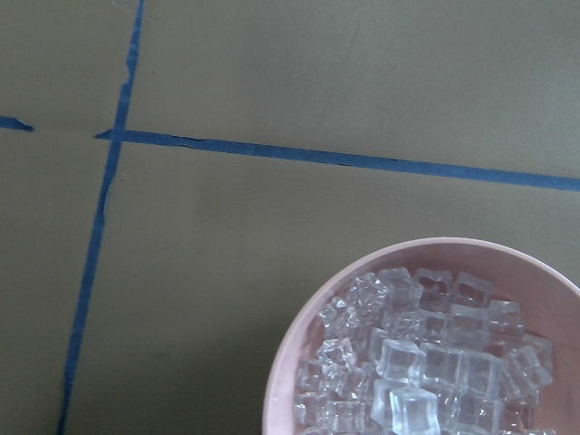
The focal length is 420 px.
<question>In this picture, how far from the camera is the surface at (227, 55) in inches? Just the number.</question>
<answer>14.1</answer>
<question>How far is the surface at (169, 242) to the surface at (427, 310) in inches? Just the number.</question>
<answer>8.0</answer>
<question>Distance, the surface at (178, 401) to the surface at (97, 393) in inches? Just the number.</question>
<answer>2.6</answer>
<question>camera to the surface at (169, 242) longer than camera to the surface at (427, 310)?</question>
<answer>Yes</answer>
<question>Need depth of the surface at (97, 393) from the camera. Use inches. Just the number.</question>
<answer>12.9</answer>
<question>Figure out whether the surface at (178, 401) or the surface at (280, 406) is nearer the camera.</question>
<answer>surface at (280, 406)</answer>
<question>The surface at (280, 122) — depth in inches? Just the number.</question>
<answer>13.7</answer>
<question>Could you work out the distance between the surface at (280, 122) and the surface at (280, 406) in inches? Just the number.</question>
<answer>8.5</answer>
